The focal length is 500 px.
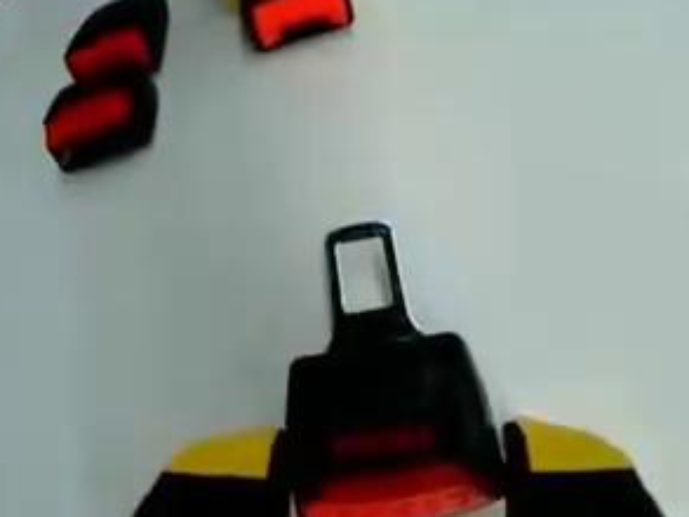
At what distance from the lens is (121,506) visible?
133 millimetres

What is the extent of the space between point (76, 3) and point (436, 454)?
40.3 centimetres

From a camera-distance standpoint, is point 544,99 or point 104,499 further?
point 544,99

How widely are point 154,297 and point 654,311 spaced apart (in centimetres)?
16.8

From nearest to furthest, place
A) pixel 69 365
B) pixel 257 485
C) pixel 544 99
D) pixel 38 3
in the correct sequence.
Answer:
pixel 257 485
pixel 69 365
pixel 544 99
pixel 38 3

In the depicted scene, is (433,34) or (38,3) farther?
(38,3)

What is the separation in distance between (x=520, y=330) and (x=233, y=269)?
0.315ft

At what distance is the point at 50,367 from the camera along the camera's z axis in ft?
0.528

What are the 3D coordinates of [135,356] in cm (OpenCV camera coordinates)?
(-7.2, 3.4, 15.8)

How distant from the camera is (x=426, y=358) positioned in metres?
0.123

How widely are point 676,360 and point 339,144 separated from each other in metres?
0.143

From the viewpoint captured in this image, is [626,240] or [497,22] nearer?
[626,240]

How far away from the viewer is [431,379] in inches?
4.67

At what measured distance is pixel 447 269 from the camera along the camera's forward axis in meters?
0.155

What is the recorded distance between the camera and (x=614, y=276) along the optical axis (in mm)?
142

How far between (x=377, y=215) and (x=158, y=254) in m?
0.082

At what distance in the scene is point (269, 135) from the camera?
0.197 metres

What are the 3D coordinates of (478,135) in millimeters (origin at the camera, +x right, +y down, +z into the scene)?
(51, -46, 179)

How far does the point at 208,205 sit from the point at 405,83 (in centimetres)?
9.6

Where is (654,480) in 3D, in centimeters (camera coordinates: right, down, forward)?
(8.5, 6.5, 11.0)

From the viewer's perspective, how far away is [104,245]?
18.4 cm

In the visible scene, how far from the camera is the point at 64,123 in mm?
188

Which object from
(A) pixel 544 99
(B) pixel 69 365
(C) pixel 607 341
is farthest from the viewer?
(A) pixel 544 99
